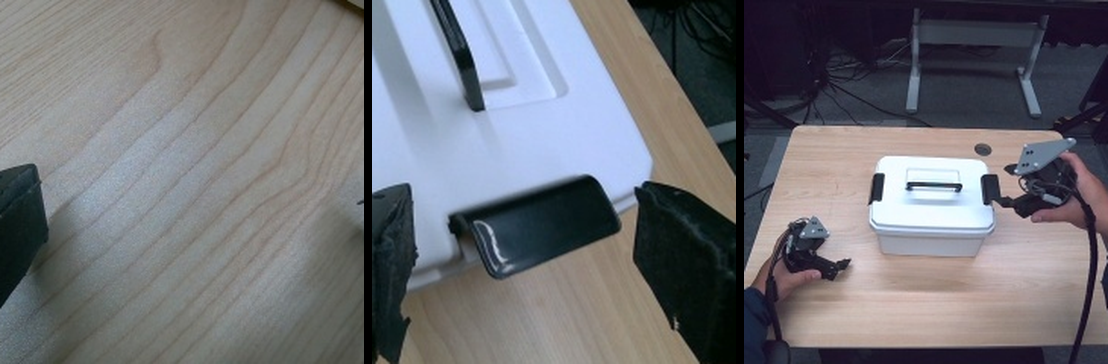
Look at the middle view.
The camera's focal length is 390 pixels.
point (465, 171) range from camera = 166 mm
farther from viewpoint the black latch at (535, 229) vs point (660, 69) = Point (660, 69)
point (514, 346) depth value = 291 mm
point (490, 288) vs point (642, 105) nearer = Point (490, 288)
